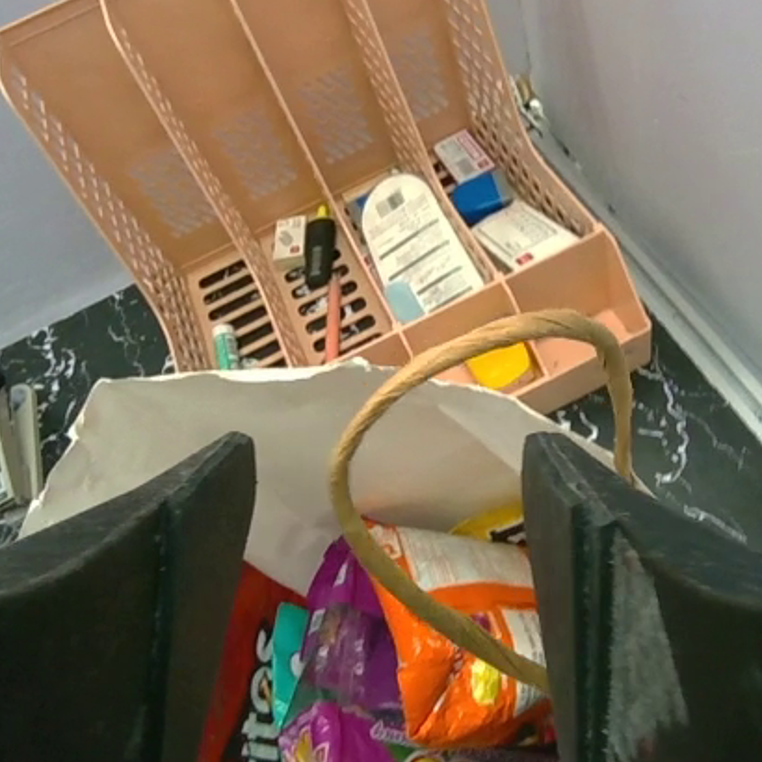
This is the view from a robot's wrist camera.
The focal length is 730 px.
If you swept your gaze across the photo from one side edge to the other, which edge, left or right, should you start from to reach the red-and-dark packet located at column 251, row 712 as late as possible?
Right.

Where should a robot be, right or left of the red-and-dark packet located at column 251, row 712, to pull it away from the side edge of the picture it's nearest?
Right.

